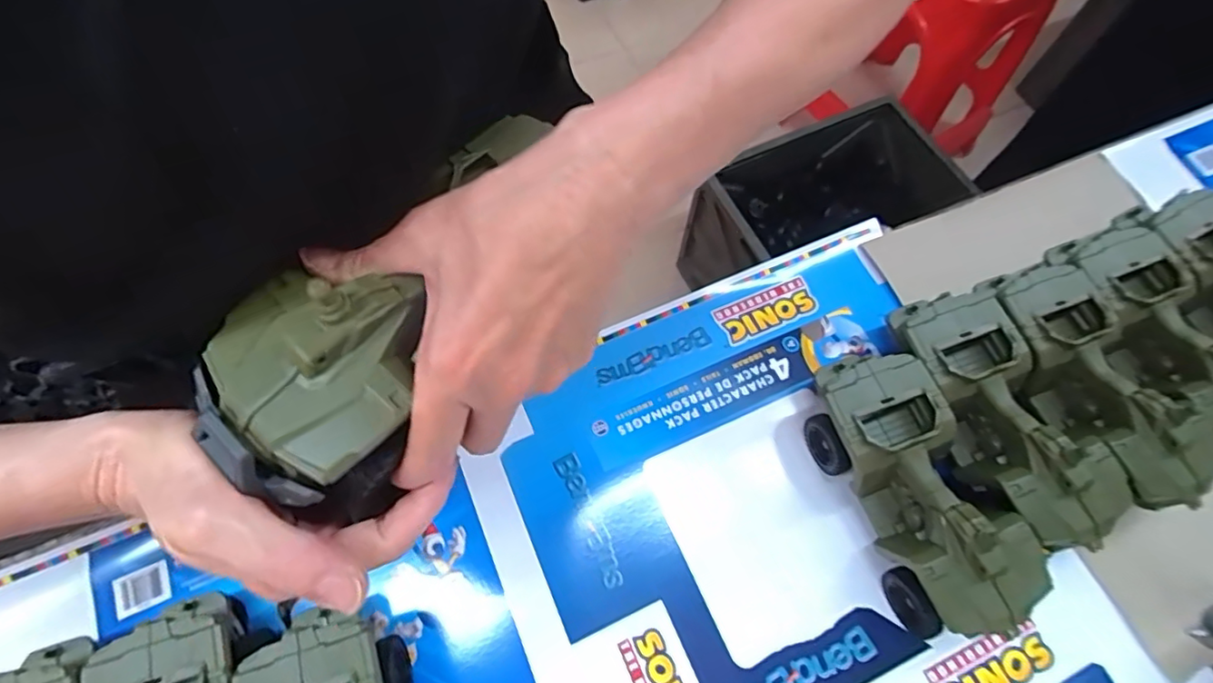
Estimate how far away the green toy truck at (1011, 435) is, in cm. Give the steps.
Edge pixels: (917, 303), (1095, 548)
Physical span ≈ 22.0 cm
Span in the image = √((1095 - 917)² + (548 - 303)²) = 303 px
Focal length ≈ 580 px
Depth = focal length × physical span / span in the image = 580 × 22.0 / 303 = 42.1 cm
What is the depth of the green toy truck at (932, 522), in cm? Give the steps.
Edge pixels: (836, 362), (1015, 632)
Physical span ≈ 22.3 cm
Span in the image = √((1015 - 836)² + (632 - 362)²) = 324 px
Depth = focal length × physical span / span in the image = 580 × 22.3 / 324 = 39.9 cm
